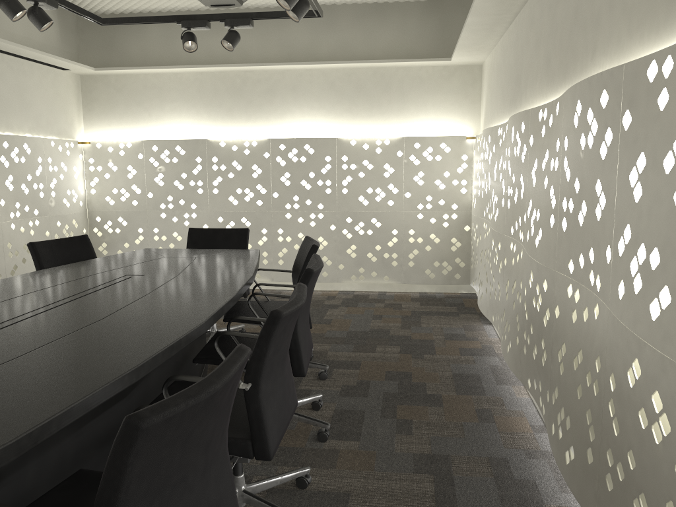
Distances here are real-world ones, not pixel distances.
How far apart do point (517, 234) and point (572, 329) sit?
1132mm

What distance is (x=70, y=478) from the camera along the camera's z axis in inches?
57.5

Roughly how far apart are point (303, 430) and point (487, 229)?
2.28 meters

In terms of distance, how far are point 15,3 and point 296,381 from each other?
2372 mm

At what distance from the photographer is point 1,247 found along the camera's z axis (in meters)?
4.38

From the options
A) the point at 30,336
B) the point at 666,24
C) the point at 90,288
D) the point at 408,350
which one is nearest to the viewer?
the point at 666,24

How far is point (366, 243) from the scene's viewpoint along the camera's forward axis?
527 cm

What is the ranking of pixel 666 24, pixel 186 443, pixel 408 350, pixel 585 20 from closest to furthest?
pixel 186 443
pixel 666 24
pixel 585 20
pixel 408 350

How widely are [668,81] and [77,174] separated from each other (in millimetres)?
5270

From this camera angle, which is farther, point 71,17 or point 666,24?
point 71,17

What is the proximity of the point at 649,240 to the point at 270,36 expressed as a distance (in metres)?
4.55

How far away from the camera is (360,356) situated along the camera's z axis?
11.8 ft

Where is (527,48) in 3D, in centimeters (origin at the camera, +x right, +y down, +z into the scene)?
(101, -110, 314)

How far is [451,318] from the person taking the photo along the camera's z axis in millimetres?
4472

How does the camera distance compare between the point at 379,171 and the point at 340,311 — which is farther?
the point at 379,171

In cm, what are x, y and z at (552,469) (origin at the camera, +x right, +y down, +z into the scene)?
(82, 83, 224)

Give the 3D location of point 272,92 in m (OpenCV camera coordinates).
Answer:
(-0.59, -1.46, 5.32)

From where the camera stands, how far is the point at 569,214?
2.04 meters

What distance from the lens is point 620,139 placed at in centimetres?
154

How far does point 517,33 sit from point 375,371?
2120 mm

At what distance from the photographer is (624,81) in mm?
1514

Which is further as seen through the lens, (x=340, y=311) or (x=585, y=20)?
(x=340, y=311)

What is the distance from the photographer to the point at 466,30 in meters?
3.80
